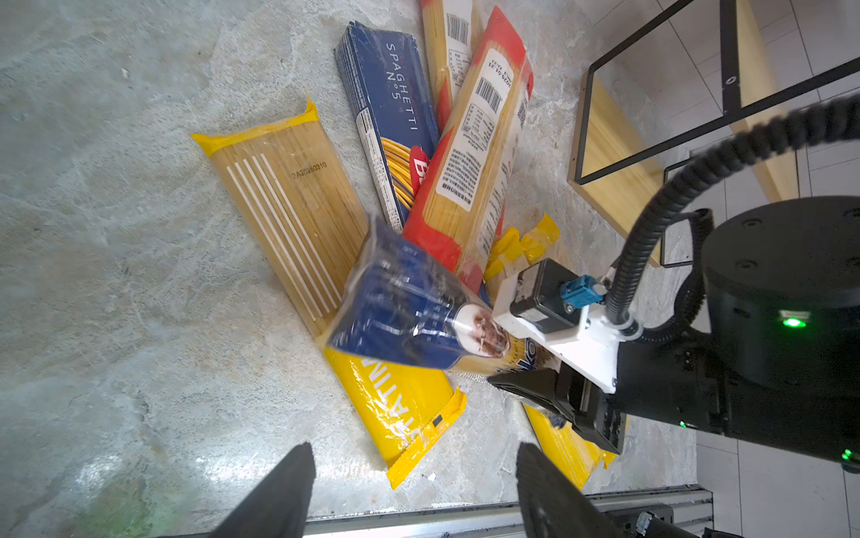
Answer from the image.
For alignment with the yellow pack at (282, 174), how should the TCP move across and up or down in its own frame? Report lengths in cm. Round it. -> It's 9 cm to the left and 6 cm up.
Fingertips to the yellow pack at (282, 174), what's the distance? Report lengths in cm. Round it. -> Estimated at 18 cm.
